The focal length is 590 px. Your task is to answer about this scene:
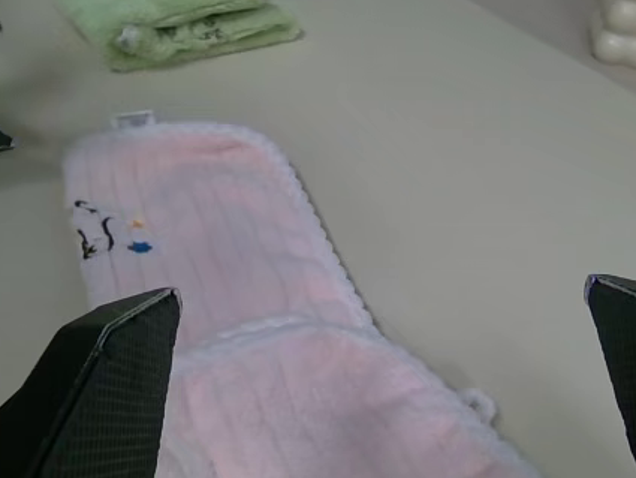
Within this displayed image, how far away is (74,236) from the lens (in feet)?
0.983

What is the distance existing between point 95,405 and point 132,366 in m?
0.011

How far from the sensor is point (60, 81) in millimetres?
417

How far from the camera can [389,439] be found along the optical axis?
220 mm

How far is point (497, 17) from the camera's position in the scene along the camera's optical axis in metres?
0.578

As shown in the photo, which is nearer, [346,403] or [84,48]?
[346,403]

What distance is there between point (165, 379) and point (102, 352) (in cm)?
2.4

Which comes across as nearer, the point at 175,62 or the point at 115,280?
the point at 115,280

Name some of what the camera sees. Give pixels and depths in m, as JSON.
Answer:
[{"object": "white tag", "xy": [130, 119], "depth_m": 0.387}]

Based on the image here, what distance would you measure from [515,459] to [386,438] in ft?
0.156

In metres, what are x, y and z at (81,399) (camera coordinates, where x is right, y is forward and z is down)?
(-0.026, 0.064, 0.017)

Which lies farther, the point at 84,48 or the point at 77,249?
the point at 84,48

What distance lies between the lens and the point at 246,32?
0.466 metres

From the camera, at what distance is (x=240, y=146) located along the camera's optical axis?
0.365 meters

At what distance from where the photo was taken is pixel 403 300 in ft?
0.932

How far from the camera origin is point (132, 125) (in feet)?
1.247

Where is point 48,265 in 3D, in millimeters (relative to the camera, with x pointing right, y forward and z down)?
(-129, 284, 13)

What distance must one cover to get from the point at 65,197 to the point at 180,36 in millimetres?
176
